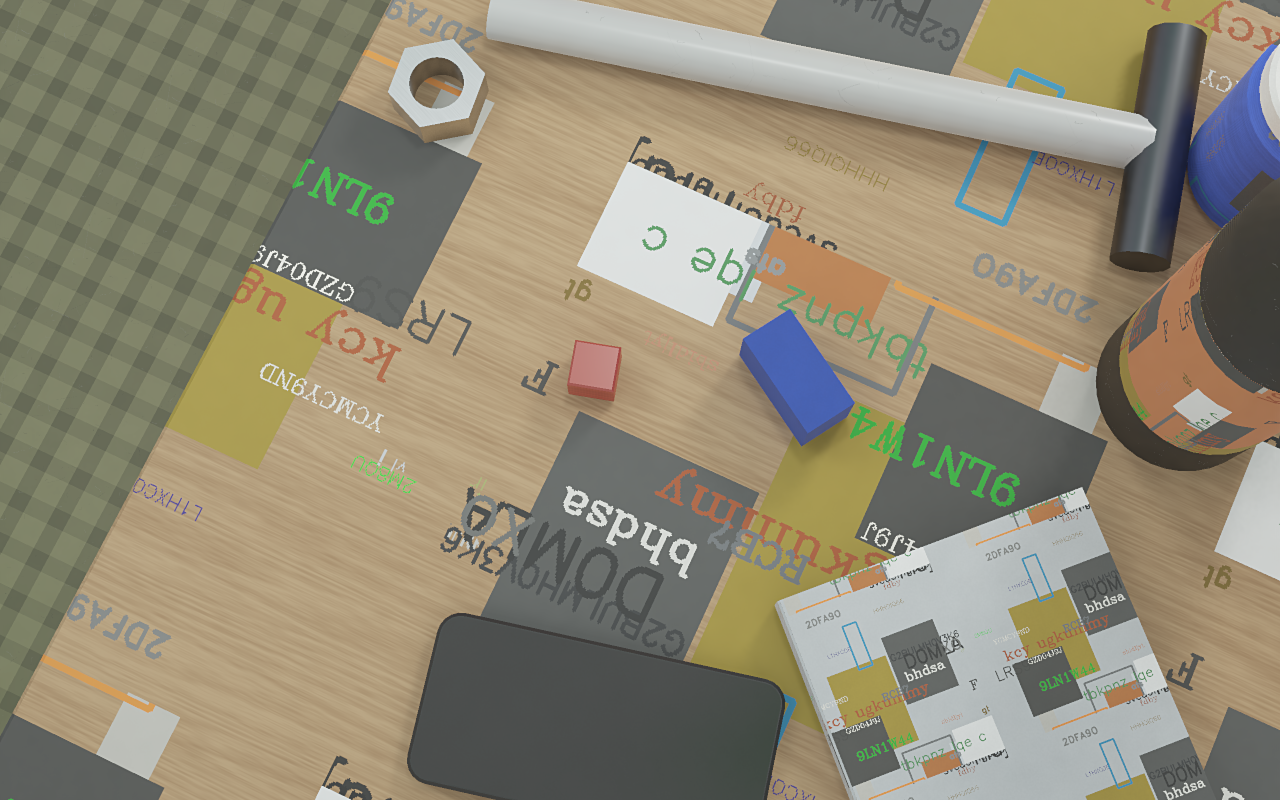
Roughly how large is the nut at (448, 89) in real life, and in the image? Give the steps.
Physical size: about 4.3 cm
Edge pixels: (391, 100), (486, 82)
Apparent size = sqrt((486 - 391)^2 + (100 - 82)^2) = 97 px
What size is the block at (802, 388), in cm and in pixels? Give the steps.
Physical size: about 5.2 cm
Edge pixels: (761, 327), (829, 427)
Apparent size = sqrt((829 - 761)^2 + (427 - 327)^2) = 121 px
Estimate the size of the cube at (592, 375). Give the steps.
Physical size: about 2.3 cm
Edge pixels: (589, 397), (598, 344)
Apparent size = sqrt((598 - 589)^2 + (397 - 344)^2) = 54 px
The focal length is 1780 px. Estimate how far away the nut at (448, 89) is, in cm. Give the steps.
Distance from the camera = focal length * physical size / apparent size = 1780 * 4.3 / 97 = 78.9 cm
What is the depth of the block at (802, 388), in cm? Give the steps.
Distance from the camera = focal length * physical size / apparent size = 1780 * 5.2 / 121 = 76.5 cm
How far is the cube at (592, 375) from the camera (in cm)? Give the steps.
Distance from the camera = focal length * physical size / apparent size = 1780 * 2.3 / 54 = 75.8 cm
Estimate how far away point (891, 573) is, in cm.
75.7
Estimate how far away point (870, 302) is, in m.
0.80
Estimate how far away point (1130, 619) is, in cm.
75.3
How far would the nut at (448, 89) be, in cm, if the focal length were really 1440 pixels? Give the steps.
Distance from the camera = focal length * physical size / apparent size = 1440 * 4.3 / 97 = 63.8 cm
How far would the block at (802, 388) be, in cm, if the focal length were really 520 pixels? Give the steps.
Distance from the camera = focal length * physical size / apparent size = 520 * 5.2 / 121 = 22.3 cm
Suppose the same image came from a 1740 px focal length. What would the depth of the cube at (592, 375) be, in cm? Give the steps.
Distance from the camera = focal length * physical size / apparent size = 1740 * 2.3 / 54 = 74.1 cm
